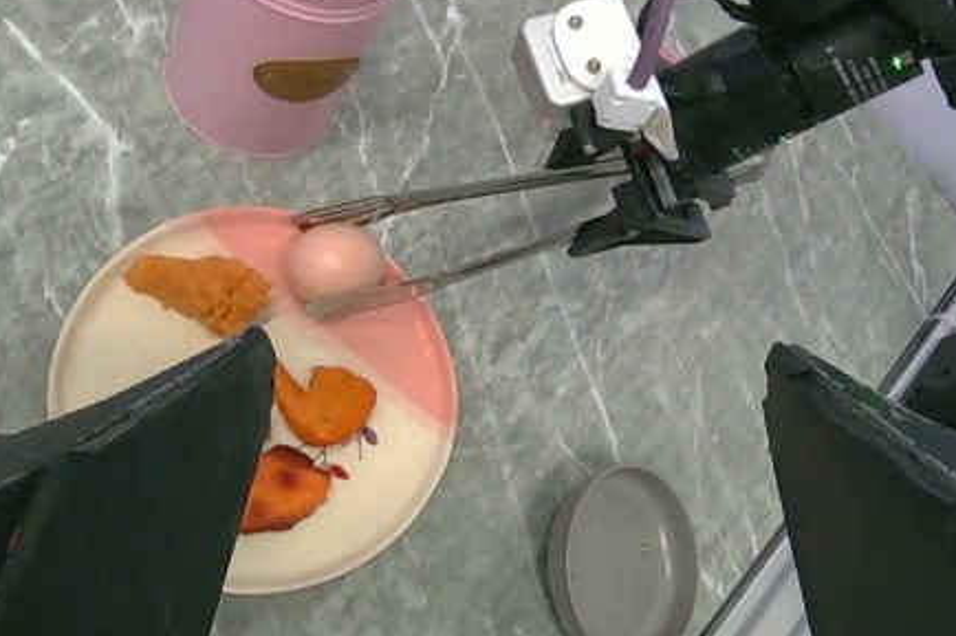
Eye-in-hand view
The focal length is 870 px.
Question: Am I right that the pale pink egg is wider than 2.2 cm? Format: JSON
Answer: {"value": true}

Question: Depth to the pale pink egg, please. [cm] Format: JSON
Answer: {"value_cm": 48.0}

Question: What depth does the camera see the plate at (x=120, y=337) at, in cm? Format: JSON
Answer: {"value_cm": 43.6}

